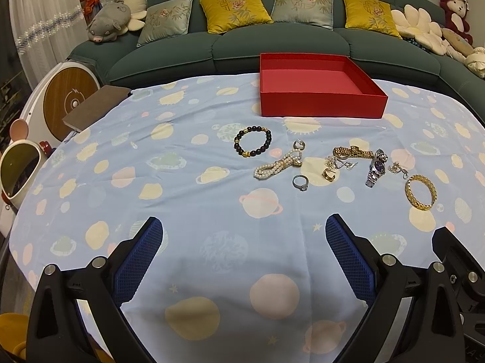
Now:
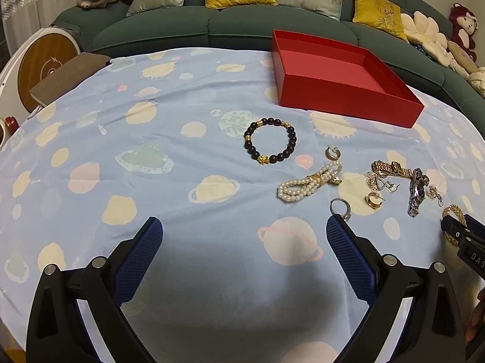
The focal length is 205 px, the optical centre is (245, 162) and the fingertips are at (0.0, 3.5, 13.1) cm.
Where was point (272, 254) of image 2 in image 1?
[248, 211]
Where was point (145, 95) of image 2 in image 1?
[164, 119]
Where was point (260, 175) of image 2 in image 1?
[243, 164]
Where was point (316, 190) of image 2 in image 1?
[281, 170]
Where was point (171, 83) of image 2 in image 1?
[182, 107]
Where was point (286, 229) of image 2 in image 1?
[258, 196]
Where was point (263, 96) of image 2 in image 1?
[250, 111]
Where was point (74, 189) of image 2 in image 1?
[116, 185]
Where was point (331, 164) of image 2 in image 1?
[293, 152]
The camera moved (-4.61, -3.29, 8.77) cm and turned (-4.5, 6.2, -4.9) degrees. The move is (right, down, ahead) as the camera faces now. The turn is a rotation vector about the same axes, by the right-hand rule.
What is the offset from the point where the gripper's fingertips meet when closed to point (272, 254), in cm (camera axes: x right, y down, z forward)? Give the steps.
Same point in image 1: (248, 211)
Lens distortion: too large to triangulate
Depth by eye ≈ 14.2 cm
Right of the camera ≈ 2.0 cm
Down from the camera ≈ 7.0 cm
From the fingertips = (right, down, depth) - fingertips = (2.0, 7.0, 14.2) - (0.0, 3.5, 13.1) = (2.0, 3.5, 1.1) cm
Would the fingertips close on that exact spot? no
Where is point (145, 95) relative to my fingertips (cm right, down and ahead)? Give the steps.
Same point in image 1: (164, 119)
Lens distortion: too large to triangulate
Depth by eye ≈ 27.2 cm
Right of the camera ≈ -15.1 cm
Down from the camera ≈ -10.1 cm
From the fingertips = (right, down, depth) - fingertips = (-15.1, -10.1, 27.2) - (0.0, 3.5, 13.1) = (-15.1, -13.6, 14.1) cm
Would the fingertips close on that exact spot? no
